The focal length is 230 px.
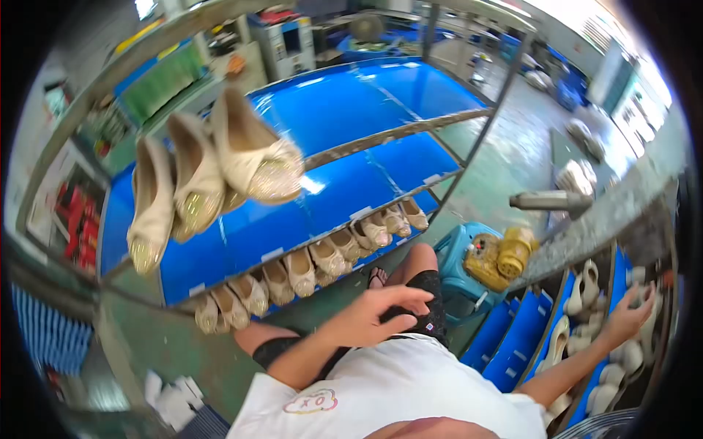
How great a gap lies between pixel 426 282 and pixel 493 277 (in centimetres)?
25.9

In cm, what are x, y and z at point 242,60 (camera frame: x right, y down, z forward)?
(-89.2, -135.1, 134.1)

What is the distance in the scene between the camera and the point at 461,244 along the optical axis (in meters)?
0.80

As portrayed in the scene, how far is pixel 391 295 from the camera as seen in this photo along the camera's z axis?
1.004 feet

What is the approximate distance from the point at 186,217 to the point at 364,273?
106.2 centimetres

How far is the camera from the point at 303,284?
638 mm

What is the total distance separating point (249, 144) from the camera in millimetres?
308

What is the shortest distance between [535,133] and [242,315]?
3058 mm

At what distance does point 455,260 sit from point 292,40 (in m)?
2.57

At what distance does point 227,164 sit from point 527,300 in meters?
1.16

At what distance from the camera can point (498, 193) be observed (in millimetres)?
1410

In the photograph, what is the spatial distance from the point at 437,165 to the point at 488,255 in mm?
381

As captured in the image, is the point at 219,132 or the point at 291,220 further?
the point at 291,220

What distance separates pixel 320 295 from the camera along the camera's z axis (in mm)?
1294

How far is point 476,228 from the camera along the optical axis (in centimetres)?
84.4

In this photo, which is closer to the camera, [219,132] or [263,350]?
[219,132]

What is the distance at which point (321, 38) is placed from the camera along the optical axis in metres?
1.64

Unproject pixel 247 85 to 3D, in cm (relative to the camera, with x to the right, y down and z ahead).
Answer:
(-88.7, -119.9, 154.5)

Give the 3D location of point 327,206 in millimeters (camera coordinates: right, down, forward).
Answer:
(-66, -49, 680)

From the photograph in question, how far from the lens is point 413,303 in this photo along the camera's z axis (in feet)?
1.04
